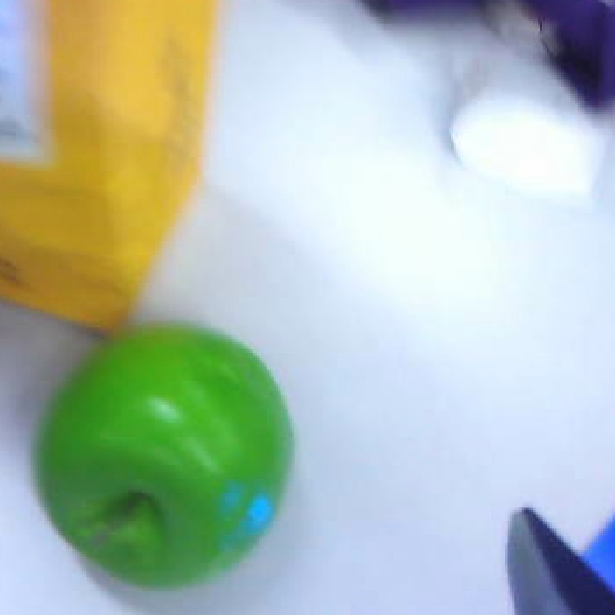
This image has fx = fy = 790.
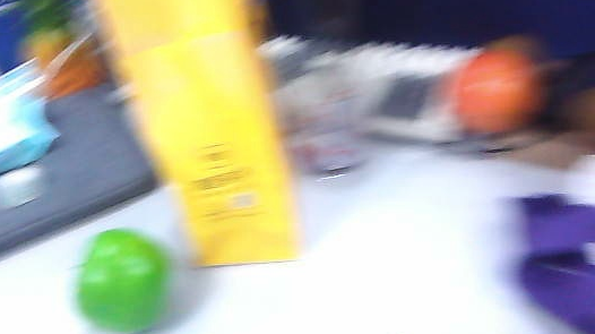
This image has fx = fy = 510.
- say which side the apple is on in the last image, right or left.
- left
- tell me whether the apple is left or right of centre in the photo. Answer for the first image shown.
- left
